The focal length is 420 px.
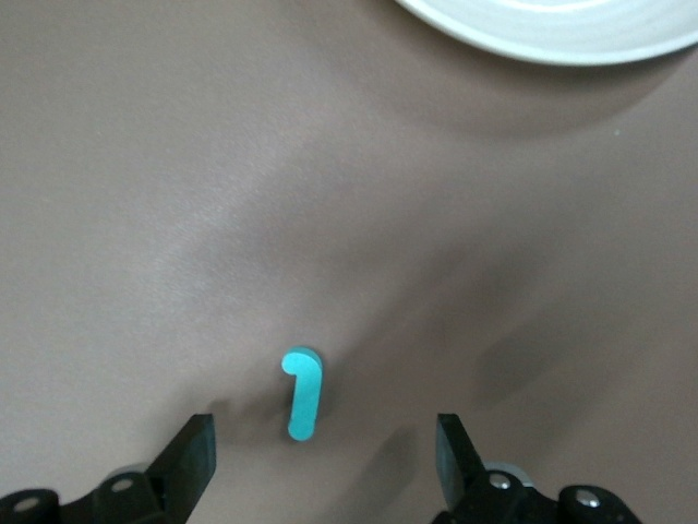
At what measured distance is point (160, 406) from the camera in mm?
160

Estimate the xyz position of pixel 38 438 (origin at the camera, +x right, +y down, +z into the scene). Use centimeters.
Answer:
(-11.8, 6.5, 15.8)

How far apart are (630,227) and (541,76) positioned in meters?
0.069

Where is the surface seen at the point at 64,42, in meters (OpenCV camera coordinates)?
(-0.103, -0.080, 0.150)

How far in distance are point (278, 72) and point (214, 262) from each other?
74 mm

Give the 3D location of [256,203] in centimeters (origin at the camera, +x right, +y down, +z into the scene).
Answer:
(-3.6, -2.4, 15.8)

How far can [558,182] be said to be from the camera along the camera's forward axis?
16.4cm

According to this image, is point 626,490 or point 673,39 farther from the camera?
point 626,490

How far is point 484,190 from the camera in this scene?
0.163 metres

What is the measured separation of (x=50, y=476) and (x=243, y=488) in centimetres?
7.3

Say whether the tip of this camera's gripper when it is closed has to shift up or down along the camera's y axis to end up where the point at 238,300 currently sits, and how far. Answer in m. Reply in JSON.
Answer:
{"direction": "up", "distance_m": 0.049}

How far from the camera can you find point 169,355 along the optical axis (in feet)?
0.522

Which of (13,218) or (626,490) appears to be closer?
(13,218)

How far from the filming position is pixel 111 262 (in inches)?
6.13

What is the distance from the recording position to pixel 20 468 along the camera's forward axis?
0.520 feet

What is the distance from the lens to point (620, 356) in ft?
0.558

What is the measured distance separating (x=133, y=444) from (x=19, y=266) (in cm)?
7.9

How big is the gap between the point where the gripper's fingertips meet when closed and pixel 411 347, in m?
0.045

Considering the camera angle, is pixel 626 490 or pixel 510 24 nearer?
pixel 510 24

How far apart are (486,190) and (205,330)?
12.0 cm

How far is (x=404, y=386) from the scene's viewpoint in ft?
0.542

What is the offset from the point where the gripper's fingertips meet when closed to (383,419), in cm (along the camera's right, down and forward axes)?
(2.2, -0.2, 0.1)

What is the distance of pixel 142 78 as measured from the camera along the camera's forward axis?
0.152m

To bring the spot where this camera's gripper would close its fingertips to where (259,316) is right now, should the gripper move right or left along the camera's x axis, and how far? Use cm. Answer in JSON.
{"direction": "left", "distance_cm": 2.5}

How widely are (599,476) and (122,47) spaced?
248 millimetres
